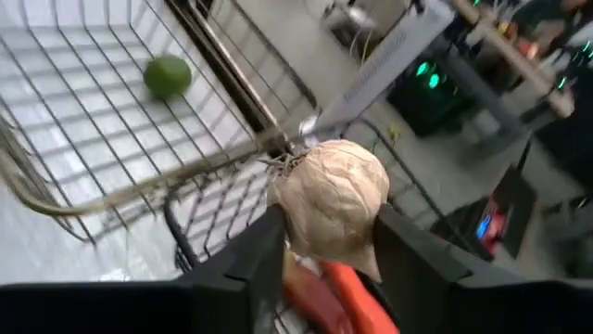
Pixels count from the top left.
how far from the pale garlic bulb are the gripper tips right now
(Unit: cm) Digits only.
1.4
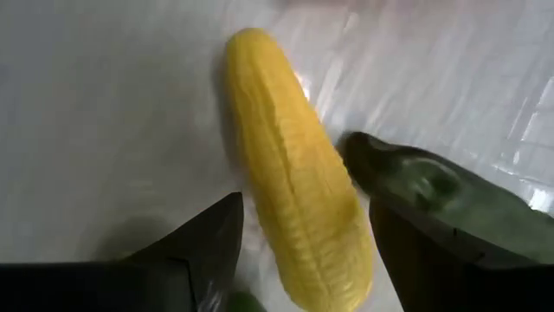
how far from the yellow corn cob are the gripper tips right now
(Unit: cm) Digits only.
1.7
